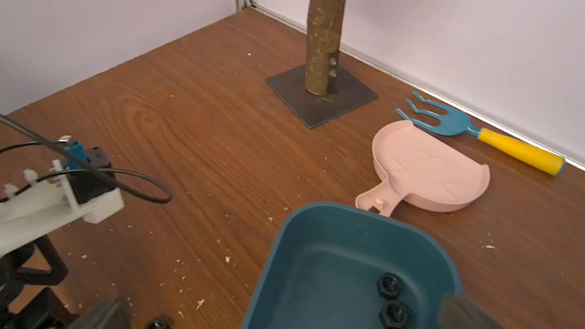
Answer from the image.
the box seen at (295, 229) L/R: Right.
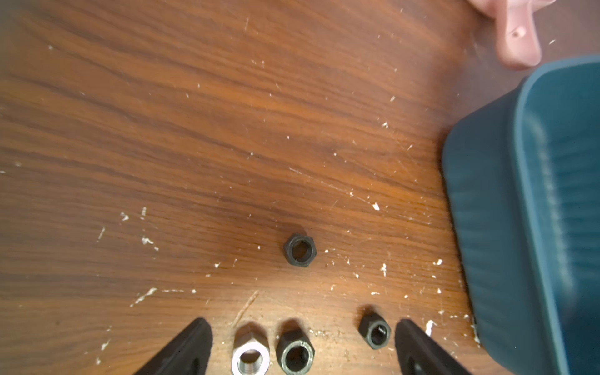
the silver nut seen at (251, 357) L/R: Left.
